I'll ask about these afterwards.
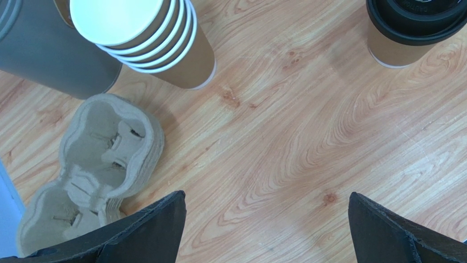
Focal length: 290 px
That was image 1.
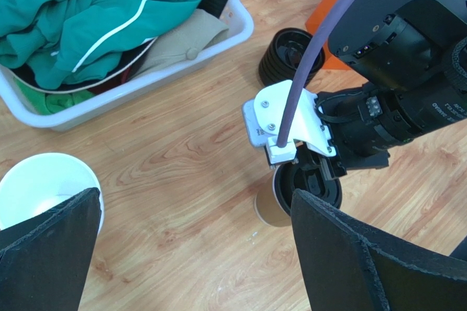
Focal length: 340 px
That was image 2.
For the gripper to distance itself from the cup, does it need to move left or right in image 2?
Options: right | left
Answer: right
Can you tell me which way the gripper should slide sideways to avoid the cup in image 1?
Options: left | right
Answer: left
